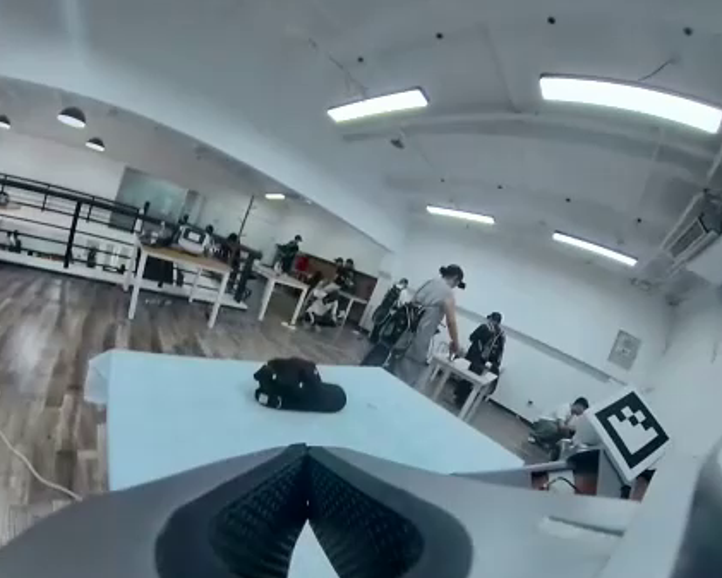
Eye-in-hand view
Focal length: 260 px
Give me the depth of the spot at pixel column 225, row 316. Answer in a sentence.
I'd estimate 3.23m.

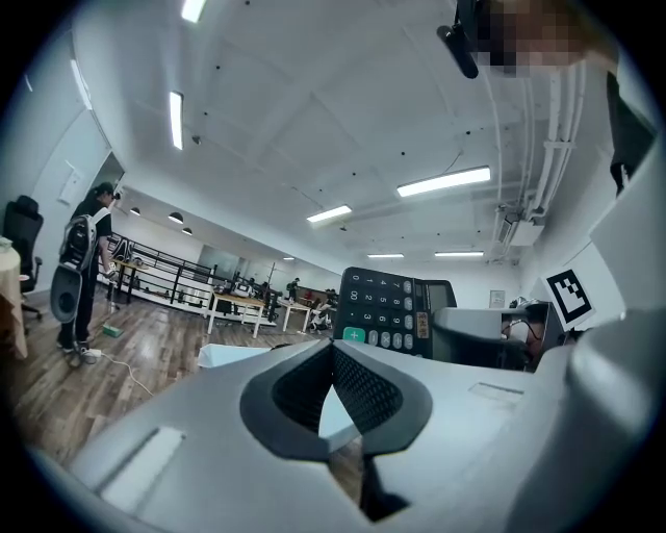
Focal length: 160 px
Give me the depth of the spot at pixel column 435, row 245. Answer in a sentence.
I'd estimate 4.23m.

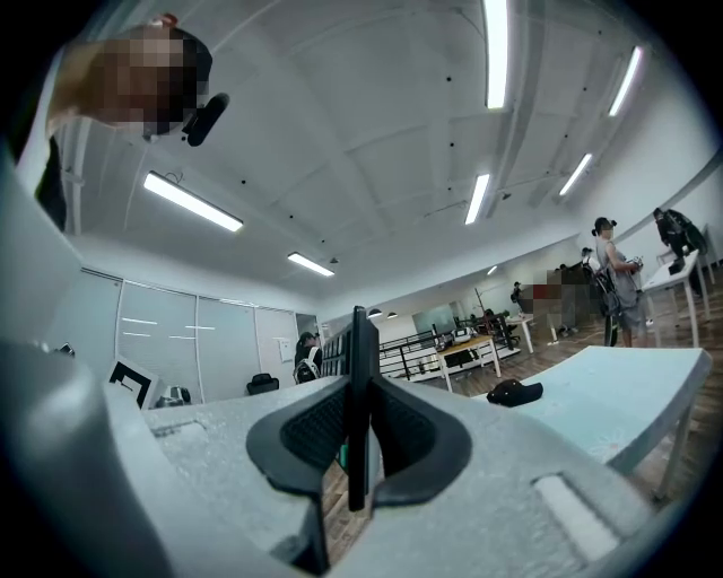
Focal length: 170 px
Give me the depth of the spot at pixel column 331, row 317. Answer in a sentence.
I'd estimate 4.70m.

